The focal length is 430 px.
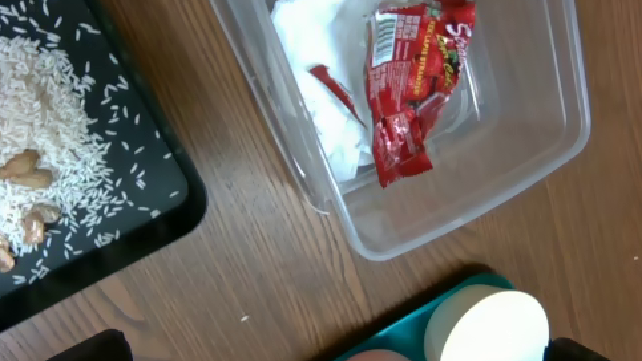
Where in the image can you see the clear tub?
(536, 161)

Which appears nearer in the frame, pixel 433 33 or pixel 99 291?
pixel 433 33

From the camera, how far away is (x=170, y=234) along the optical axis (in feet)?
0.99

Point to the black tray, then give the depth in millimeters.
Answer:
[164, 214], 305 millimeters

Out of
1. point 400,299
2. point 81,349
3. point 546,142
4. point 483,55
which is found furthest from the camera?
point 400,299

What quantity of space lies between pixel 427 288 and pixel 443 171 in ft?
0.36

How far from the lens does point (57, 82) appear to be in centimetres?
26.9

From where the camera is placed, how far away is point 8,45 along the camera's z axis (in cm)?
25.9

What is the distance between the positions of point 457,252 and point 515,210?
0.239ft

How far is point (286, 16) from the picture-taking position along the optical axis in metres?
0.27

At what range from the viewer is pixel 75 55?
0.27m

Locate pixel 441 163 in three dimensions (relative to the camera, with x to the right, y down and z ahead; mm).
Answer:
(105, -14, 371)

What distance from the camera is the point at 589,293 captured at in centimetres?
46.5

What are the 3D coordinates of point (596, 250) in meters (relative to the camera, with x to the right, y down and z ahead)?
(0.302, 0.076, 0.455)

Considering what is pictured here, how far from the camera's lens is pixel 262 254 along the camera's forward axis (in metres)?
0.34

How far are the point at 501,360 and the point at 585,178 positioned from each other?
20.6cm

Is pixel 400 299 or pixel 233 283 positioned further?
pixel 400 299

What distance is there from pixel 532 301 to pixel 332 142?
22.8cm

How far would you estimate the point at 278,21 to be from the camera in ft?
0.89
